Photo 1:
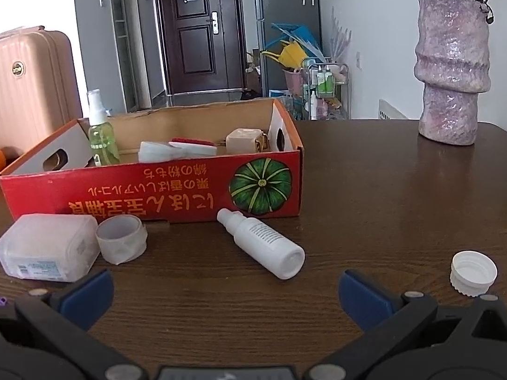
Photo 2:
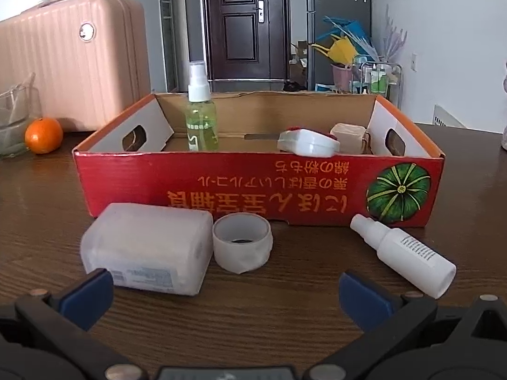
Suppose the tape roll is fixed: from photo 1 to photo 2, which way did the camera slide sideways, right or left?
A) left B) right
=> A)
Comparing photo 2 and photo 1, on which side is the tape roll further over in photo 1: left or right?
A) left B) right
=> A)
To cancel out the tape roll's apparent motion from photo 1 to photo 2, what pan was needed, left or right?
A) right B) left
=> A)
